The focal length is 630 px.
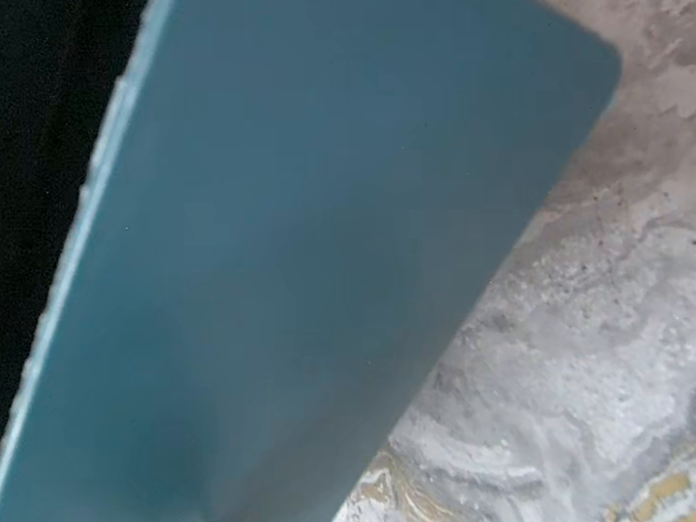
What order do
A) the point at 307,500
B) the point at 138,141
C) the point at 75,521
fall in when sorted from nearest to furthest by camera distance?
1. the point at 138,141
2. the point at 75,521
3. the point at 307,500

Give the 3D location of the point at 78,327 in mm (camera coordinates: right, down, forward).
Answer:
(-29, 7, 64)

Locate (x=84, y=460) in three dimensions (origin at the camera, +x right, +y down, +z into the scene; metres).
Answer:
(-0.034, 0.024, 0.076)

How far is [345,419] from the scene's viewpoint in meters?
0.10

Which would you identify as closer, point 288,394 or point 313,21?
point 313,21

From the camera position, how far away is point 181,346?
7.4 cm

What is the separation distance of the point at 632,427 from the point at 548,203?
0.06 meters

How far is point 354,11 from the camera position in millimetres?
60

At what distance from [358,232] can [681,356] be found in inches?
4.48

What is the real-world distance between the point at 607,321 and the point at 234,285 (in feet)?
0.42

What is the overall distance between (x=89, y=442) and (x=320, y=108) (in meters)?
0.05

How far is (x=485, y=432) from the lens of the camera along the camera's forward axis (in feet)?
0.65

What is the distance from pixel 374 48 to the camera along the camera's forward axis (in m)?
0.06

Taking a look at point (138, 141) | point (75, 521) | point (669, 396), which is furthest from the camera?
point (669, 396)

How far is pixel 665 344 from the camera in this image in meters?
0.17

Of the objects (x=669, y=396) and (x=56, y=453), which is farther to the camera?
(x=669, y=396)

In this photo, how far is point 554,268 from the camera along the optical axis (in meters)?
0.18

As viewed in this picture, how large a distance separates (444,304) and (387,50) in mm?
45

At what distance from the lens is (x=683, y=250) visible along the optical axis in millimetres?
163

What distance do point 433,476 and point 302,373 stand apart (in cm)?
13.2

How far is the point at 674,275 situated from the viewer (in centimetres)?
16.4

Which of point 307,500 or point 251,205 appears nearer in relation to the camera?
point 251,205

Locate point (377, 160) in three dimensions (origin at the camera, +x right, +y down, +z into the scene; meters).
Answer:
(0.003, -0.011, 0.074)
